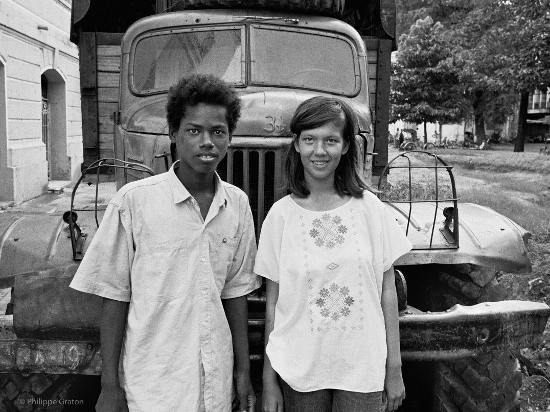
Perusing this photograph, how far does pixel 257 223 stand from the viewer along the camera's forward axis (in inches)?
127

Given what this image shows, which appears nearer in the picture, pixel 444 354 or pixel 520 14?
pixel 444 354

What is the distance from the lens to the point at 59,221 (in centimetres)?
327

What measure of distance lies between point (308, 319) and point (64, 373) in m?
1.12

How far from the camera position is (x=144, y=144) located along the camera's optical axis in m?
3.82

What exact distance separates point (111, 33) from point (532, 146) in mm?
37445

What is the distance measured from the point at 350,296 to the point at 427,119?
2743 centimetres

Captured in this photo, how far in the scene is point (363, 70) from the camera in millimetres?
4503

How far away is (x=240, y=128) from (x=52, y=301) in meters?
1.32

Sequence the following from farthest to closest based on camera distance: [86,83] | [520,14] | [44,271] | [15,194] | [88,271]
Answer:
[520,14] → [15,194] → [86,83] → [44,271] → [88,271]

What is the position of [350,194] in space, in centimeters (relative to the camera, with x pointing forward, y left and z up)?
(237, -30, 5)

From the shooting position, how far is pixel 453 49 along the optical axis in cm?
2728

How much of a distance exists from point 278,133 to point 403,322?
121 centimetres

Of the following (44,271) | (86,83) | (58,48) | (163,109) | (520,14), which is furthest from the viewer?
(520,14)

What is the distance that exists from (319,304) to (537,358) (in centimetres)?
283

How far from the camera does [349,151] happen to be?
7.89ft

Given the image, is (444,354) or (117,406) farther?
(444,354)

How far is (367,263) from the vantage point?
226cm

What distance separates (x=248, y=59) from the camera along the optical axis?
4106 millimetres

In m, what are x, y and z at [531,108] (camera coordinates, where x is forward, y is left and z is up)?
(47.50, -20.12, 7.65)

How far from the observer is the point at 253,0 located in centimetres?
430

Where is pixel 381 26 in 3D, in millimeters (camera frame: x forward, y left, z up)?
(5506, -968, 1633)

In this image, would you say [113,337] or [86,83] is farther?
[86,83]
